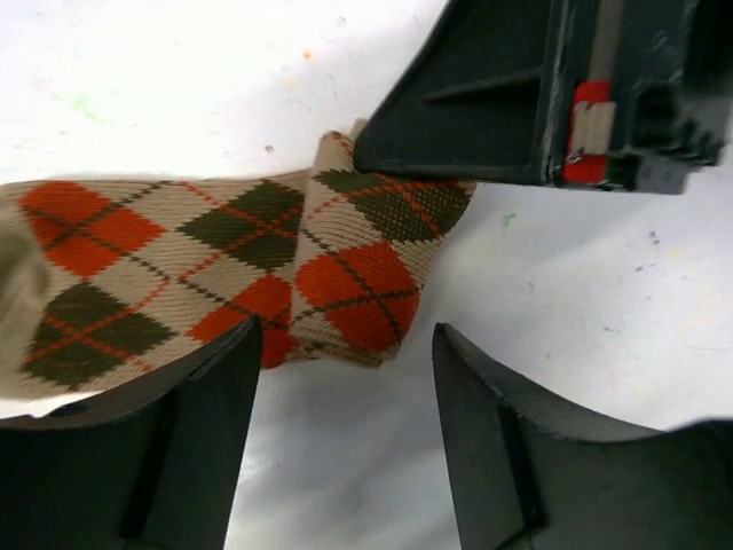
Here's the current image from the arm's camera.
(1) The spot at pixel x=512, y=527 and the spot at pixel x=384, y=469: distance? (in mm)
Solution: 111
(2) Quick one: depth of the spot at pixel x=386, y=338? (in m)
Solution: 0.147
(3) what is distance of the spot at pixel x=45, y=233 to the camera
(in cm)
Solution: 16.3
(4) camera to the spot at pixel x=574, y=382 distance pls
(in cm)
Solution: 18.7
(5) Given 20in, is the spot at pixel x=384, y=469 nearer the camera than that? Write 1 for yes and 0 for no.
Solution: 1
